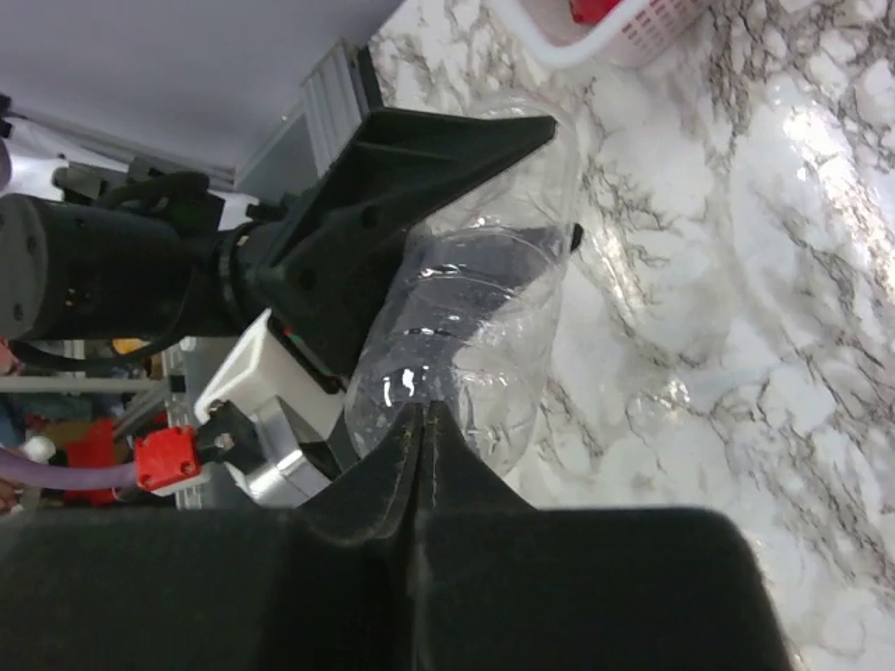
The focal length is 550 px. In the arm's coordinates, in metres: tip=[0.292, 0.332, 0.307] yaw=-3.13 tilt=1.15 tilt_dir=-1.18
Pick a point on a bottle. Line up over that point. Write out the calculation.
Bottle: pixel (469, 337)
Going straight down, the gripper lands at: (715, 411)
Gap right in the picture ≈ -0.009 m
Gap up in the picture ≈ 0.024 m
Picture right, in the arm's axes = (cos(yaw), sin(yaw)) = (cos(-3.13), sin(-3.13)) = (-1.000, -0.012)
Picture up, in the arm's axes = (-sin(yaw), cos(yaw)) = (0.012, -1.000)
Move = gap right × picture right + gap up × picture up = -0.009 × (-1.000, -0.012) + 0.024 × (0.012, -1.000) = (0.009, -0.024) m
Goal = tip + move = (0.292, 0.332) + (0.009, -0.024) = (0.301, 0.308) m
Length of the move = √(0.009² + (-0.024)²) = 0.026 m
Lined up to begin with (within 0.02 m)? 0.026 ≥ 0.02, so no
